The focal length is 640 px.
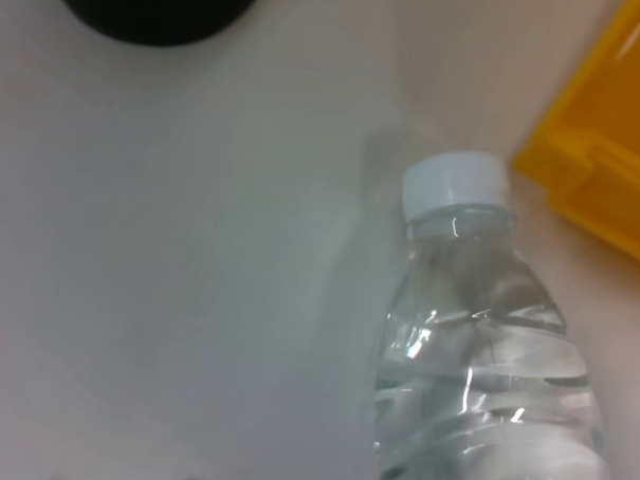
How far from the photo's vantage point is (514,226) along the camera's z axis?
0.716ft

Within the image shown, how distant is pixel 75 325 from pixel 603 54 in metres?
0.173

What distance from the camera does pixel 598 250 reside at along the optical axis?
0.716 ft

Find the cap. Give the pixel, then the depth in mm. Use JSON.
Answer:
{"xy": [456, 184], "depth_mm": 190}

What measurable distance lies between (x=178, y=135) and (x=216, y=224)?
0.034 meters

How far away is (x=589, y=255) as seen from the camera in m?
0.218

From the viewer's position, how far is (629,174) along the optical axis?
0.164 meters

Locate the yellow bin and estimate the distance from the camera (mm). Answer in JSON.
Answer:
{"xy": [602, 171], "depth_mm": 168}

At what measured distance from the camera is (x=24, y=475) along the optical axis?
19.4 cm

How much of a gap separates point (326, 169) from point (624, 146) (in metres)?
0.105

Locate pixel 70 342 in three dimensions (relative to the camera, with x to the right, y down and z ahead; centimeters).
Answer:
(-7.8, 3.2, 20.3)

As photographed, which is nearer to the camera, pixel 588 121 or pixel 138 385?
pixel 138 385

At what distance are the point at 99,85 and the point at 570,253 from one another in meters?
0.170

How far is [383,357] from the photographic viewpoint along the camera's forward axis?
0.675 feet

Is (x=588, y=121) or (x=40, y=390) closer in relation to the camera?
(x=40, y=390)

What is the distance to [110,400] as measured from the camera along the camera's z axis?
0.200 meters

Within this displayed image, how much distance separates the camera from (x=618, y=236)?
19.1 centimetres

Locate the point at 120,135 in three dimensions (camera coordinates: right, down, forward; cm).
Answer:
(-6.7, -3.5, 21.9)
